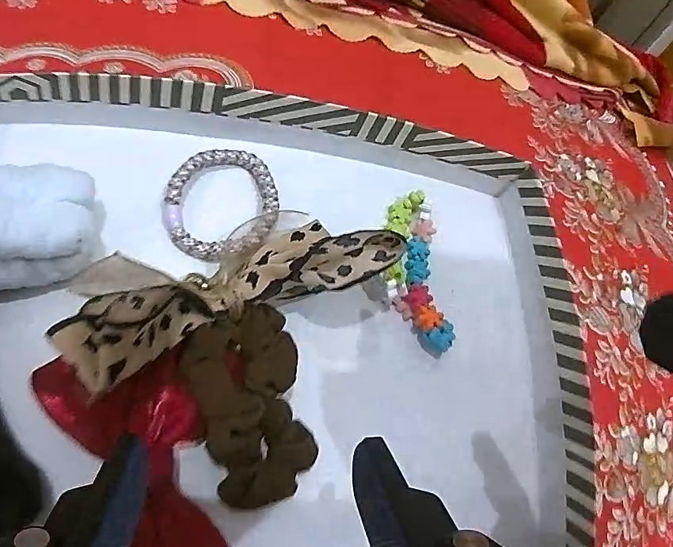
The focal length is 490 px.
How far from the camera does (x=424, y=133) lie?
251 mm

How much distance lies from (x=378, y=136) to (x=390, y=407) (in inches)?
5.42

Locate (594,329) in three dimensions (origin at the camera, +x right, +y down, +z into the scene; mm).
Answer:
(172, 31, 291)

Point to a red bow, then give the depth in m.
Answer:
[175, 545], 0.145 m

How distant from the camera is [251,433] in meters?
0.170

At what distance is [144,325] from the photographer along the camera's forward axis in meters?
0.140

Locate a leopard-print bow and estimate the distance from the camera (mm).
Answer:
[294, 271], 189 mm

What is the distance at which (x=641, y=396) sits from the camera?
286 mm

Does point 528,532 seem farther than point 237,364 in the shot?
Yes

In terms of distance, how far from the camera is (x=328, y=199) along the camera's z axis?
9.82 inches

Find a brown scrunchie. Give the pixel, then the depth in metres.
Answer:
[255, 394], 0.174 metres

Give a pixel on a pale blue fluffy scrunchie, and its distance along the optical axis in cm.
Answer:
(5, 227), 15.1 cm

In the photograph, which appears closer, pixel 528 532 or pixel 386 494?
pixel 386 494

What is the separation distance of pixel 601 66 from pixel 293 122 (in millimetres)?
392

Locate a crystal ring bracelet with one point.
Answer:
[223, 161]

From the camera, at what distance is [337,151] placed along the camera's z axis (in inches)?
10.24

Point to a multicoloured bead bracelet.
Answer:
(421, 283)

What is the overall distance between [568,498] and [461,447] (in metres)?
0.063

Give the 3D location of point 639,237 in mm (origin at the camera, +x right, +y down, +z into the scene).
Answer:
(262, -38, 362)

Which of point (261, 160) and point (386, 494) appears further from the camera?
point (261, 160)

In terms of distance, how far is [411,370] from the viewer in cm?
22.4

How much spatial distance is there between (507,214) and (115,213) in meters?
0.221

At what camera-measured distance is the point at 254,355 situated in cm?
17.9
